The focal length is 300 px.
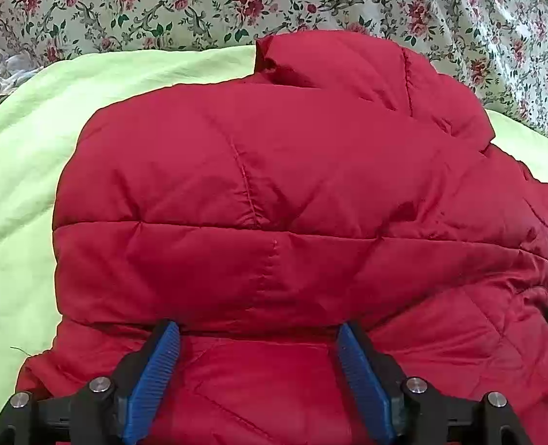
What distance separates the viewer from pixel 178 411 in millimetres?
85

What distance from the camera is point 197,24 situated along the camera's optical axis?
0.288 meters

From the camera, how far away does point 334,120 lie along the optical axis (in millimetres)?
125

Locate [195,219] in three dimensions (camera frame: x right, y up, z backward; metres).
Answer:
(-0.028, 0.001, -0.104)

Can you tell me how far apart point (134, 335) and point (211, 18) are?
338 mm

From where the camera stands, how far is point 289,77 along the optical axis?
0.203 metres

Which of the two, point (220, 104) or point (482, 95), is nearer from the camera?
point (220, 104)

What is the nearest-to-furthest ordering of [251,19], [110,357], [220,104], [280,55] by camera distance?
1. [110,357]
2. [220,104]
3. [280,55]
4. [251,19]

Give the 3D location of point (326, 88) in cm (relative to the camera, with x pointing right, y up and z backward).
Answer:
(3.8, 9.8, -19.9)

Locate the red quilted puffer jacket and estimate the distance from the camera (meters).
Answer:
(272,231), 0.108 meters

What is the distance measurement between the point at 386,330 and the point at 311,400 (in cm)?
4.8

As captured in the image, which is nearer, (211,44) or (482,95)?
(211,44)

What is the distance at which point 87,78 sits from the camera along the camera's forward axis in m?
0.252

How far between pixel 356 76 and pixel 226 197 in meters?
0.167

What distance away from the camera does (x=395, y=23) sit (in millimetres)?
300

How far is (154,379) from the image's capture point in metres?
0.077

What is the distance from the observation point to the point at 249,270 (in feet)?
0.345

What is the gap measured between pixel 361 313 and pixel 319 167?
2.43 inches
